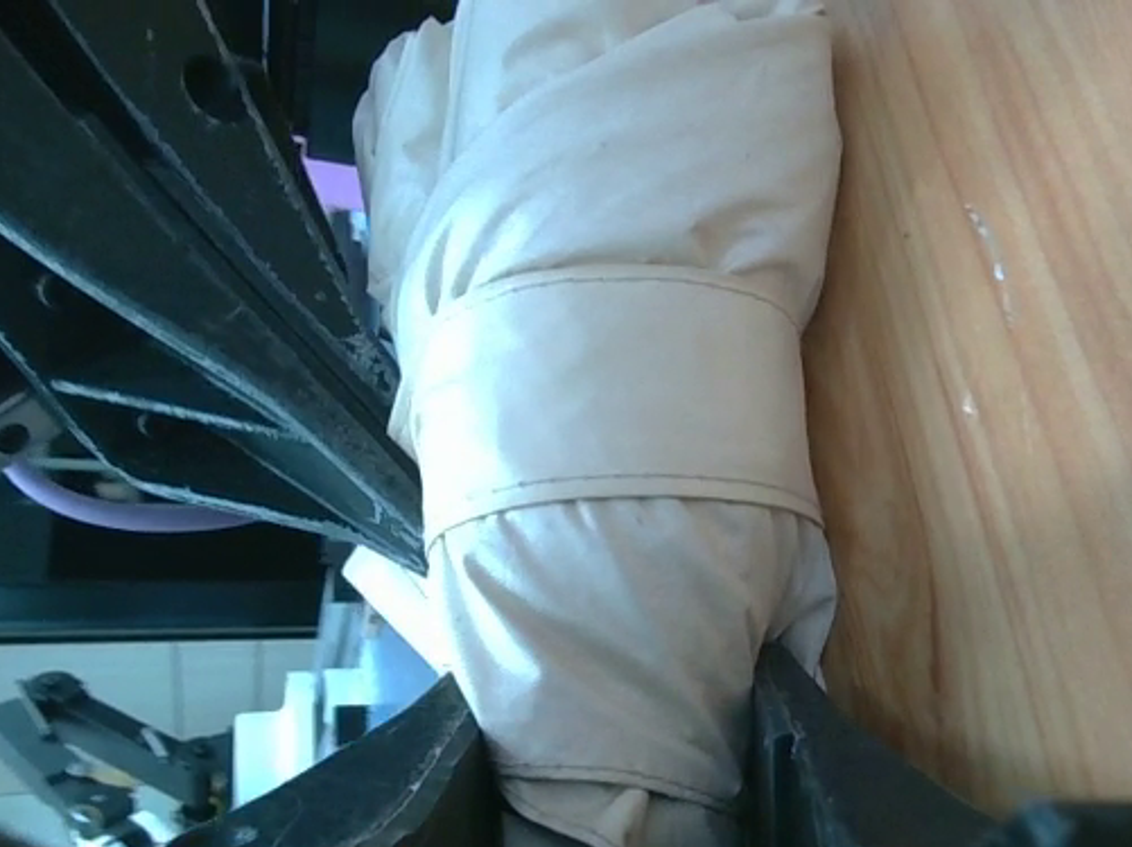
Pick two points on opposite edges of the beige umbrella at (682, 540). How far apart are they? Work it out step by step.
True span ≈ 5.1 cm
Edges: (428, 540), (823, 540)
Apparent span = 823 - 428 = 395 px
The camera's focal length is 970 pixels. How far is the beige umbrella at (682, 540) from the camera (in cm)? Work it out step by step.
Depth = focal length · true span / apparent span = 970 · 5.1 / 395 = 12.5 cm
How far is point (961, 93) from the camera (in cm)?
12.0
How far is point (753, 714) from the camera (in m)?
0.119
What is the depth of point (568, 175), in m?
0.119
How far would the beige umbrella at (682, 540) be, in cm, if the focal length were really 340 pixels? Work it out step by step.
Depth = focal length · true span / apparent span = 340 · 5.1 / 395 = 4.4 cm
